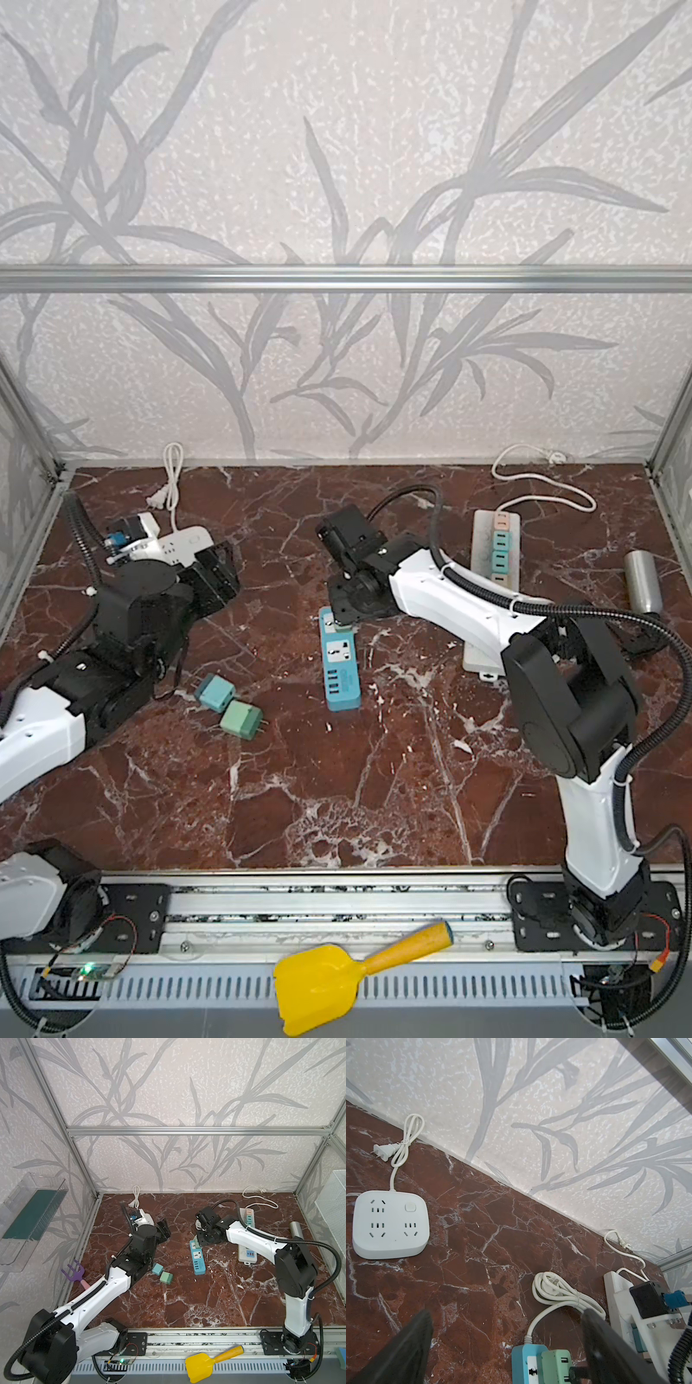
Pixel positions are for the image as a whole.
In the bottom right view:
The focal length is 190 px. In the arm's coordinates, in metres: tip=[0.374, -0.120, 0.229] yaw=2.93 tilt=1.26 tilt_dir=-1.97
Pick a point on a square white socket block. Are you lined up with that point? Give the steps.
Square white socket block: pixel (390, 1223)
Going straight down, the gripper lands at: (412, 1372)
Error right in the picture ~ -0.086 m
Error up in the picture ~ 0.155 m
Picture right, in the arm's axes = (cos(yaw), sin(yaw)) = (cos(2.93), sin(2.93)) = (-0.978, 0.210)
Picture up, in the arm's axes = (-sin(yaw), cos(yaw)) = (-0.210, -0.978)
Move = error right * picture right + error up * picture up = -0.086 * (-0.978, 0.210) + 0.155 * (-0.210, -0.978) = (0.052, -0.170) m
New position = tip + move = (0.374, -0.120) + (0.052, -0.170) = (0.426, -0.290) m
Length of the move = sqrt(0.052**2 + (-0.170)**2) = 0.178 m
Lined up (within 0.02 m)? 0.178 >= 0.02, so no
